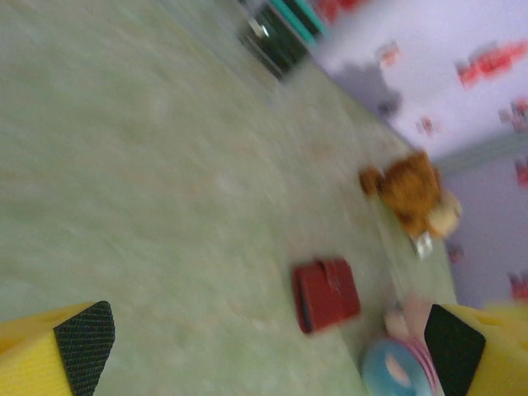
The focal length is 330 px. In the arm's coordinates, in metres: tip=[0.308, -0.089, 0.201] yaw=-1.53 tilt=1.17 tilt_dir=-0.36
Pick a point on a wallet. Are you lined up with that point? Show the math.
Wallet: at (325, 293)
Going straight down, the gripper lands at: (81, 337)
Gap right in the image ~ 0.244 m
Gap up in the image ~ 0.065 m
Image right, in the arm's axes = (cos(yaw), sin(yaw)) = (cos(-1.53), sin(-1.53)) = (0.041, -0.999)
Image up, in the arm's axes = (-sin(yaw), cos(yaw)) = (0.999, 0.041)
Move = gap right * image right + gap up * image up = 0.244 * (0.041, -0.999) + 0.065 * (0.999, 0.041) = (0.075, -0.241) m
New position = tip + move = (0.308, -0.089) + (0.075, -0.241) = (0.383, -0.330) m
Length of the move = sqrt(0.075**2 + (-0.241)**2) = 0.252 m
Lined up (within 0.02 m)? 0.252 >= 0.02, so no
